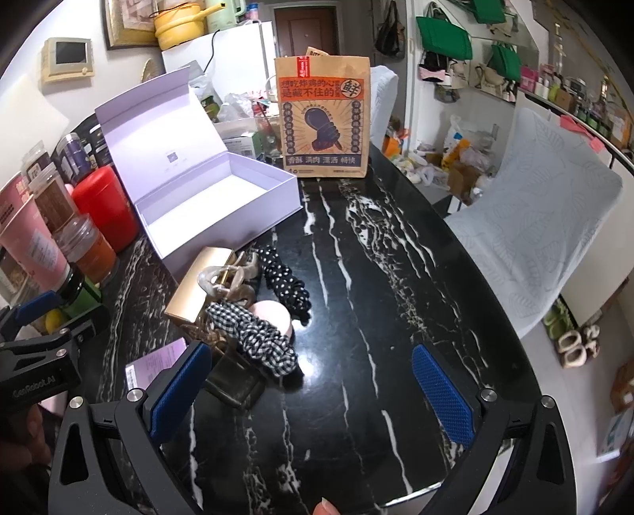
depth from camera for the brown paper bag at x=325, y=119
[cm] approx. 35.3 cm
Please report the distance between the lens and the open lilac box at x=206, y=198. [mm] approx. 429 mm
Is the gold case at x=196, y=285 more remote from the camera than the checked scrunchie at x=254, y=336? yes
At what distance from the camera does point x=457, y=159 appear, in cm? approx. 159.7 cm
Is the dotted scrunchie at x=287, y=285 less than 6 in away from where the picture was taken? no
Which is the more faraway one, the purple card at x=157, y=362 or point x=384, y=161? point x=384, y=161
